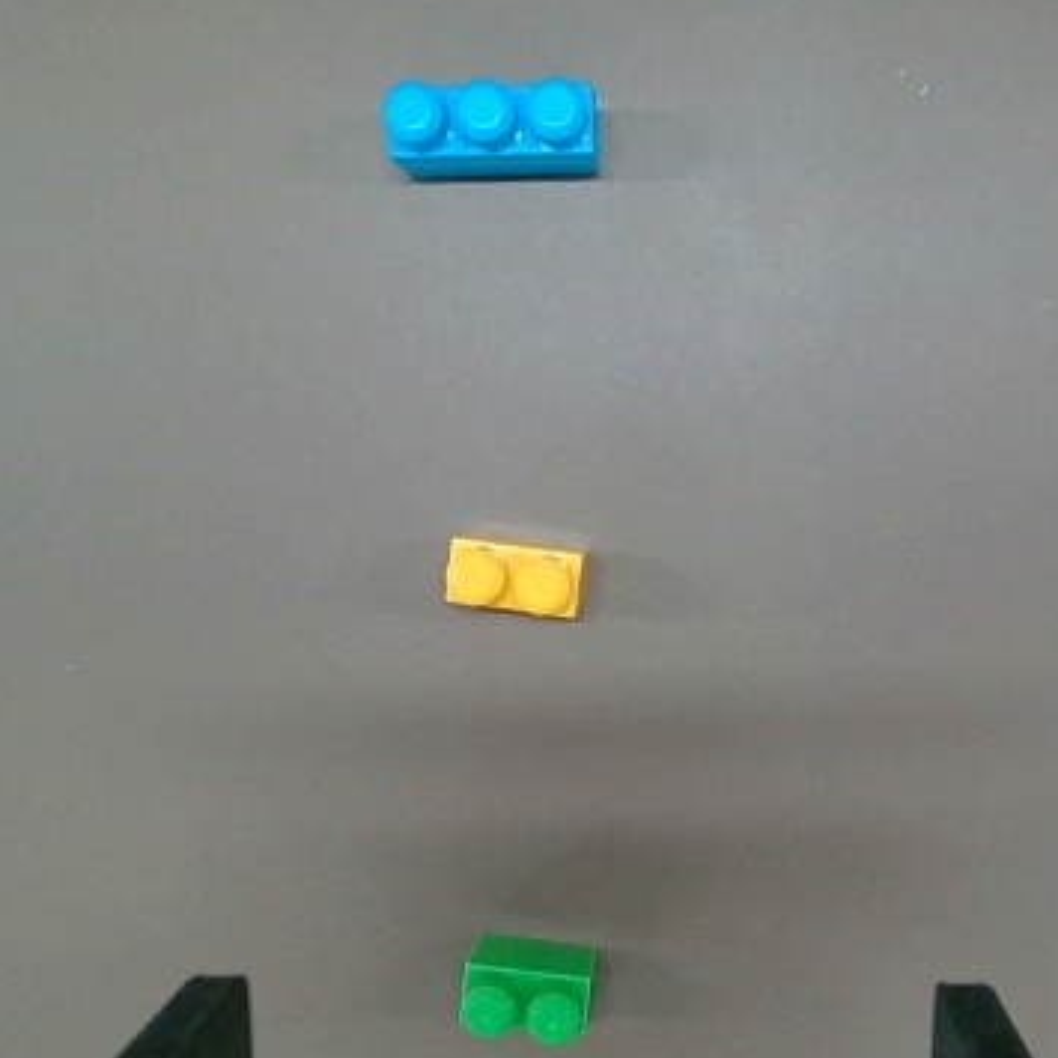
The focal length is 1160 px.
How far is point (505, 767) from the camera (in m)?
0.593
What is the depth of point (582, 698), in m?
0.589
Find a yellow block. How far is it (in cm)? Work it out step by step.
Position in the image: (493, 573)
Edge pixels: (449, 569), (579, 586)
Size in pixels = √((579 - 449)² + (586 - 569)²) = 131 px
Real size ≈ 6.1 cm
Depth = focal length × real size / size in pixels = 1160 × 6.1 / 131 = 54.0 cm
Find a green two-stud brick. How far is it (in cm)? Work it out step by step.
Position in the image: (526, 982)
Edge pixels: (463, 981), (592, 1000)
Size in pixels = √((592 - 463)² + (1000 - 981)²) = 130 px
Real size ≈ 6.4 cm
Depth = focal length × real size / size in pixels = 1160 × 6.4 / 130 = 57.1 cm
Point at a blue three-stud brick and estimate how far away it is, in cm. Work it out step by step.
Position in the image: (487, 126)
Edge pixels: (388, 131), (594, 127)
Size in pixels = √((594 - 388)² + (131 - 127)²) = 206 px
Real size ≈ 9.3 cm
Depth = focal length × real size / size in pixels = 1160 × 9.3 / 206 = 52.4 cm
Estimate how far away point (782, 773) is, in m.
0.592
